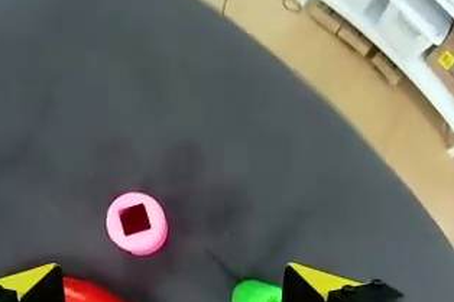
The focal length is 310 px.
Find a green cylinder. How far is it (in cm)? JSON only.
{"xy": [256, 301], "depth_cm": 16.6}
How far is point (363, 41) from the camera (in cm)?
115.7
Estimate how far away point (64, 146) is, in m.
0.240
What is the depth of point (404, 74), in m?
1.174
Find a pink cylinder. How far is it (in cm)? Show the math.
Location: (135, 221)
Edges: (136, 192), (136, 255)
Size in pixels = 255 - 192 = 63 px
Actual size ≈ 3.7 cm
Distance from the camera = focal length × actual size / size in pixels = 310 × 3.7 / 63 = 18.2 cm
